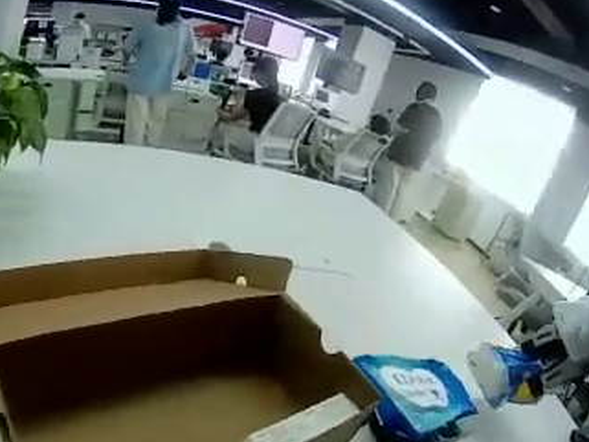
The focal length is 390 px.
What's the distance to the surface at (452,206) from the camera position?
4171 millimeters.
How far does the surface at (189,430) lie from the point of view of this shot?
293 millimeters.
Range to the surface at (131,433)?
266 millimeters.
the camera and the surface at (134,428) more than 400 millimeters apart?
No.
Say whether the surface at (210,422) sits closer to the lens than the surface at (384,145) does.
Yes.
